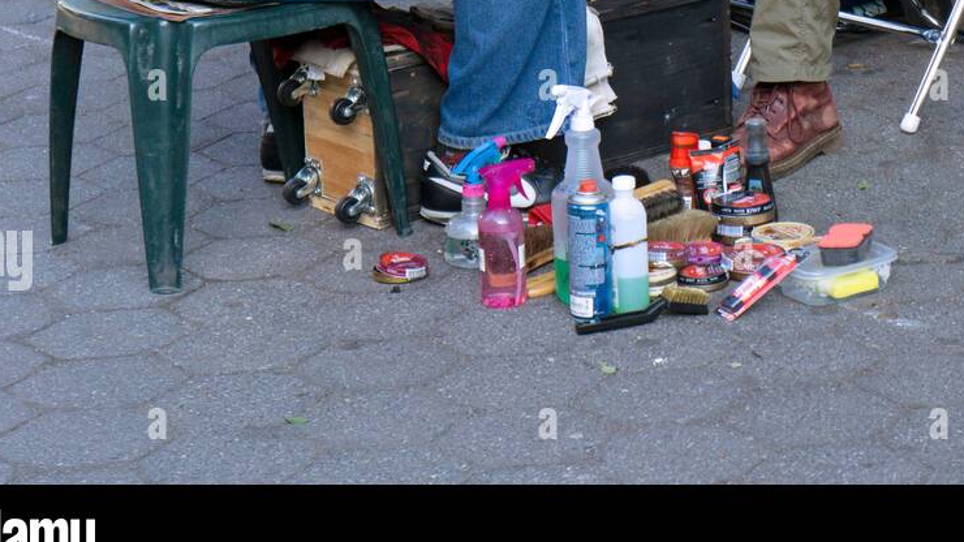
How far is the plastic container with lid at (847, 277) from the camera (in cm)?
396.1
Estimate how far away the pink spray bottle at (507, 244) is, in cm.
396.7
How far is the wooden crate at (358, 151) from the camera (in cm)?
436.3
